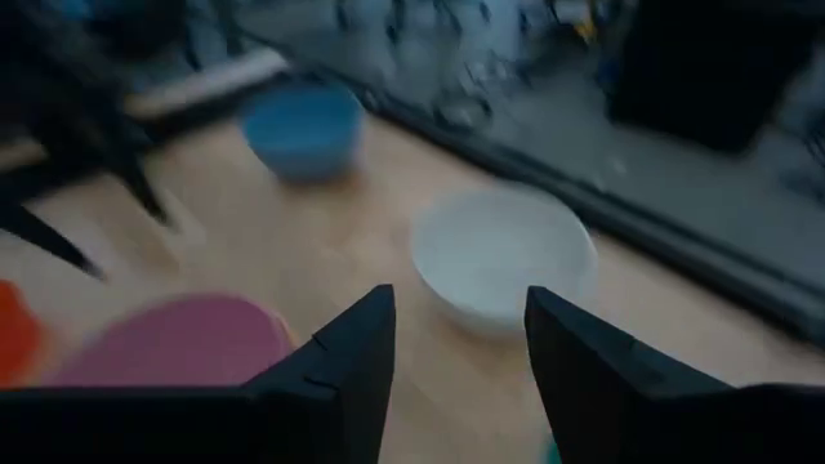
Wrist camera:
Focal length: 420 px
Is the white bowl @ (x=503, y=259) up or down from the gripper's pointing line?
down
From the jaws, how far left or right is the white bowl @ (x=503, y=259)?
0.076 metres to the right
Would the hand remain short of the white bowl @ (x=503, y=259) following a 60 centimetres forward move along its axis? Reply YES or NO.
NO
